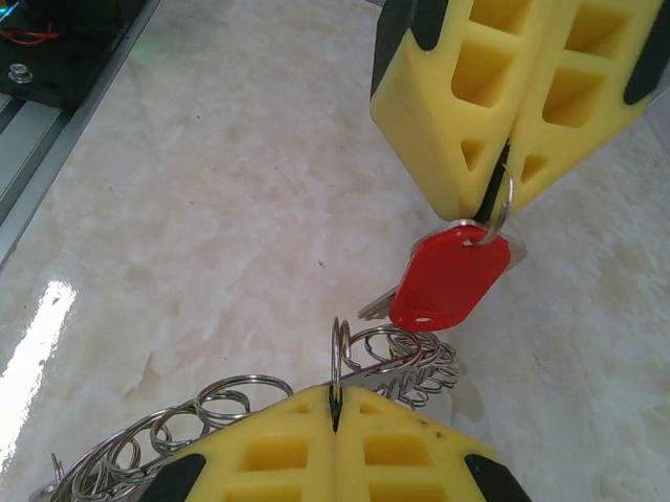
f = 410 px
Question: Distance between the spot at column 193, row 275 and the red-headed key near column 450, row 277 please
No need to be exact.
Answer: 19 centimeters.

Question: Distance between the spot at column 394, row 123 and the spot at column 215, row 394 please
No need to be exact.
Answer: 18 centimeters.

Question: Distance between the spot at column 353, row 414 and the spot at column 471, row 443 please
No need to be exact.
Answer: 2 centimeters.

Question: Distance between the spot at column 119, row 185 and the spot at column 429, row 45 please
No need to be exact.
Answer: 25 centimeters.

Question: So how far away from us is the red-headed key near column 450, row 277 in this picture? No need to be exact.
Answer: 10 centimeters.

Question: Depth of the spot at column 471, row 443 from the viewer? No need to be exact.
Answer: 7 centimeters.

